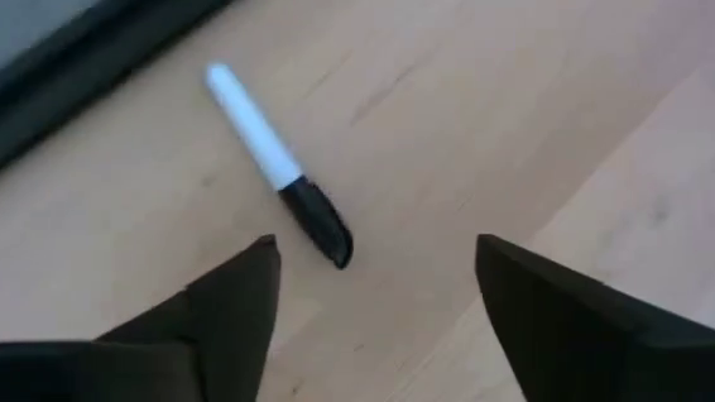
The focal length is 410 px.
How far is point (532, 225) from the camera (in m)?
0.186
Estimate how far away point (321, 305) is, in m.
0.166
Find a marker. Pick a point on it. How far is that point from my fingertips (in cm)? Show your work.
Where the fingertips would meet: pixel (374, 249), depth ≈ 11.0 cm
Marker: pixel (310, 205), depth ≈ 15.0 cm
Ahead = object depth - fingertip depth = 15.0 - 11.0 = 4.0 cm
Right of the fingertips ≈ -2.0 cm
Down from the fingertips ≈ -0.9 cm
Distance = √(ahead² + right² + down²) = √(4.0² + (-2.0)² + (-0.9)²) = 4.6 cm
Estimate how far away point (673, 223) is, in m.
0.203
